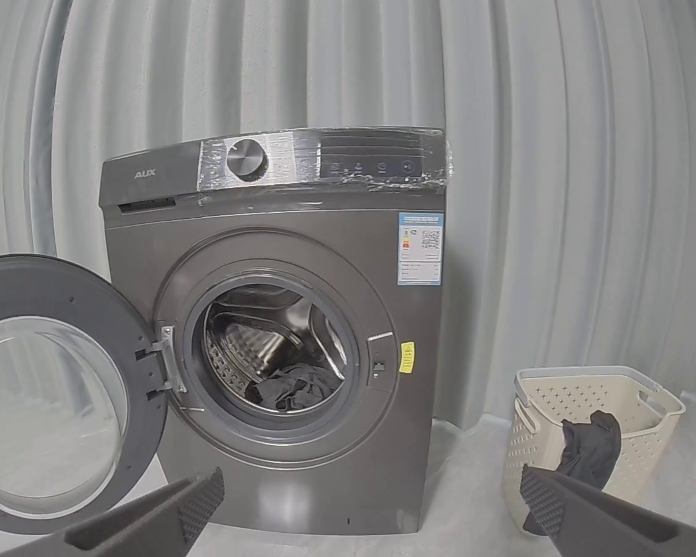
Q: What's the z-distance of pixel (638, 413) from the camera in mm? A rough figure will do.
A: About 577 mm
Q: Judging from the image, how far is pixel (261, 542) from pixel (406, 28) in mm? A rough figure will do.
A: About 1398 mm
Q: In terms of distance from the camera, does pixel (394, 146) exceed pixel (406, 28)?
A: No
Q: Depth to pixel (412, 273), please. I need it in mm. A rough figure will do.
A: About 477 mm
